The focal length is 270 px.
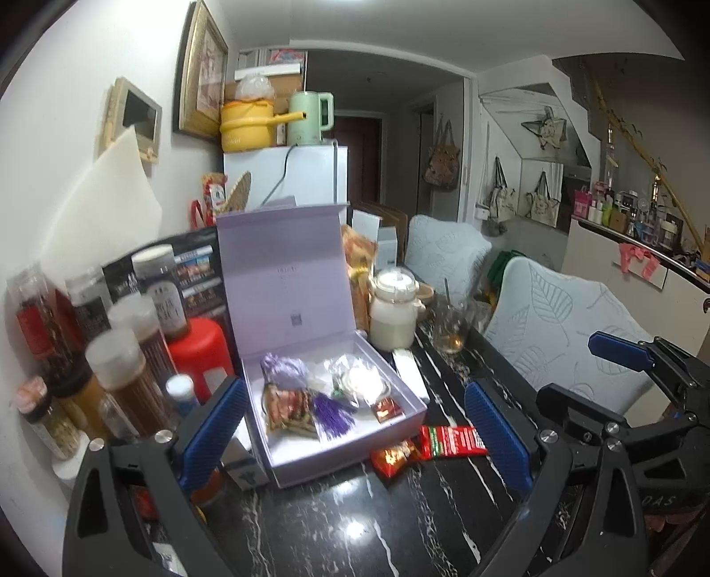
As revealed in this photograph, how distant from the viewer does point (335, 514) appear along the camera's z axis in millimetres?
255

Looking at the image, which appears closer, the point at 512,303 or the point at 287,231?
the point at 287,231

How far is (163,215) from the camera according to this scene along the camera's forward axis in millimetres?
577

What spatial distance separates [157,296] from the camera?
26.7 centimetres

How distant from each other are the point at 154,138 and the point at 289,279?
49.5cm

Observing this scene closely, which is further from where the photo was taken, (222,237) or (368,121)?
(368,121)

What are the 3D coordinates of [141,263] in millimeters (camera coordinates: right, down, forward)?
(-248, -43, 246)

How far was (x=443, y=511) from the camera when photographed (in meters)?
0.250

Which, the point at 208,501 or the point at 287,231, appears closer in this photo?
the point at 208,501

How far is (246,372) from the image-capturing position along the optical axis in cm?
43.8

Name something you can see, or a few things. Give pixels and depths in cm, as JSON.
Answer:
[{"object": "black table", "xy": [356, 524], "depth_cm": 24.2}, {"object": "open lilac box", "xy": [284, 285], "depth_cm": 46.0}]

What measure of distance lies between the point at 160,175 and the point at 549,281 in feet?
3.275

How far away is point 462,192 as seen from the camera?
1.892 m

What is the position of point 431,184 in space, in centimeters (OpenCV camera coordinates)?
(76.5, -114.0, 244.0)

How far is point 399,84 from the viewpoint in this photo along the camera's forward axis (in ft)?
6.540

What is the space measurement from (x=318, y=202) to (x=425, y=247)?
0.473 meters

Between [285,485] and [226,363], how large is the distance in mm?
184

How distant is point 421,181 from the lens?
2.966 m
